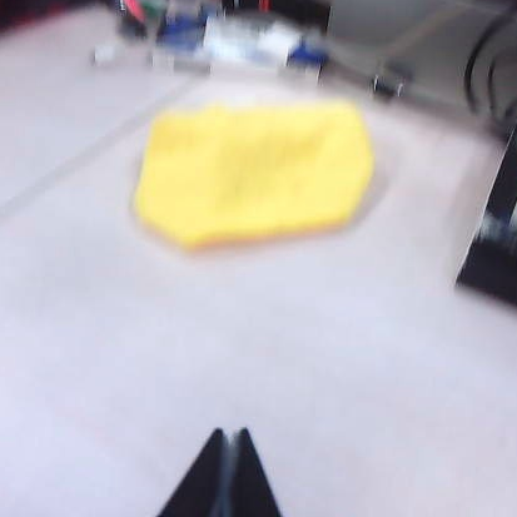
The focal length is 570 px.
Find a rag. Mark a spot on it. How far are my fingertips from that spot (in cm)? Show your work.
Where the fingertips would meet: pixel (229, 436), depth ≈ 9.6 cm
Rag: pixel (257, 170), depth ≈ 46.1 cm
Forward = object depth − fingertip depth = 46.1 − 9.6 = 36.5 cm
Right of the fingertips ≈ -1.2 cm
Down from the fingertips ≈ -7.3 cm
Distance = √(forward² + right² + down²) = √(36.5² + (-1.2)² + (-7.3)²) = 37.2 cm
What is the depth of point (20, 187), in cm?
45.5
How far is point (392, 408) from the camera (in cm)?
34.3
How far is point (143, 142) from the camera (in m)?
0.52
